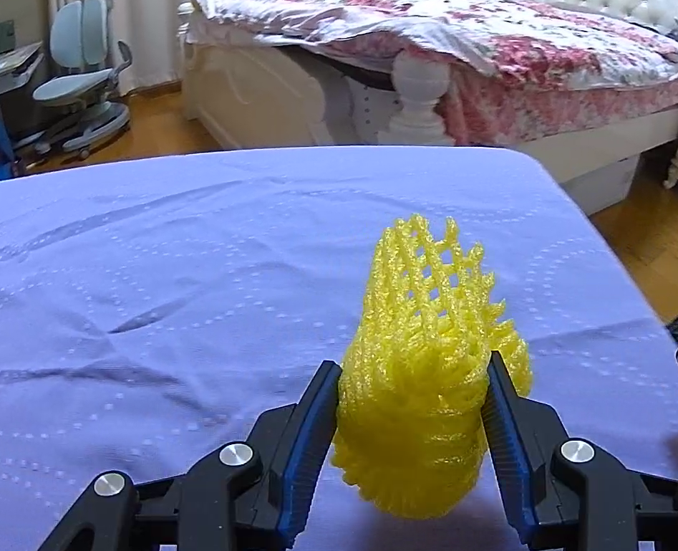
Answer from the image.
- Tell me the distance from the viewpoint to the spot at (273, 423). Answer in mm. Answer in JSON.
- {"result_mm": 93}
- The spot at (673, 289) and the spot at (643, 180): how much farther off is the second one in mm? Answer in JSON.
- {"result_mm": 543}
- Say which is nearer to the lens: the spot at (164, 83) or the spot at (534, 70). Answer in JSON.
- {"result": "spot at (534, 70)"}
- Is the spot at (216, 45) set back farther from the camera than the spot at (273, 54)? Answer in JSON.
- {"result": true}
- How far would I have to move to get from the spot at (643, 180) to the spot at (273, 423) in a straight line in mm? Answer in JSON.
- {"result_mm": 2115}
